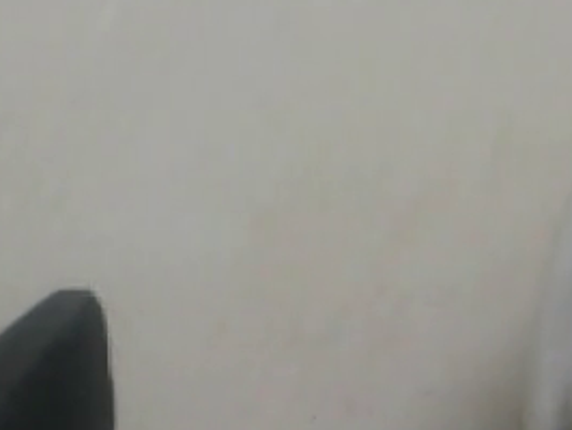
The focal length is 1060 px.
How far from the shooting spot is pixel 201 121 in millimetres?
176

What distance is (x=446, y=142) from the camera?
0.172m

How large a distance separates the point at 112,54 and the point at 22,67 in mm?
15

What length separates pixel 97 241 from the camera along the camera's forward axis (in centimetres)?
17.7

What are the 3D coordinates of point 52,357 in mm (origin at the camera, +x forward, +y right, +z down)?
(110, -23, 14)

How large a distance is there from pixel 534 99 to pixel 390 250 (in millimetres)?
34

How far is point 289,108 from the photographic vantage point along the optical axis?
0.175 metres

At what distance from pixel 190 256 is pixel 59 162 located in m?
0.027

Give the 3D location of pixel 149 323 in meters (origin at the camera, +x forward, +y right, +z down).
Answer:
(0.176, -0.022, 0.018)

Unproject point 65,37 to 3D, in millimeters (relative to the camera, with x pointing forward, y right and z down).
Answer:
(178, -36, -29)

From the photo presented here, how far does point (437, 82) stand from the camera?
173 millimetres

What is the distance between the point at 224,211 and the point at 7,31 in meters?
0.047

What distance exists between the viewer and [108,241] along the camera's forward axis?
0.579ft

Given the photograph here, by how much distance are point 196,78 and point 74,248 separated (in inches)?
1.35

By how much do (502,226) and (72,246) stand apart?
70mm

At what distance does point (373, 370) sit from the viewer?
0.567ft

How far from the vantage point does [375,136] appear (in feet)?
0.569

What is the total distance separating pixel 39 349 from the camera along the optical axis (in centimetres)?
10.9
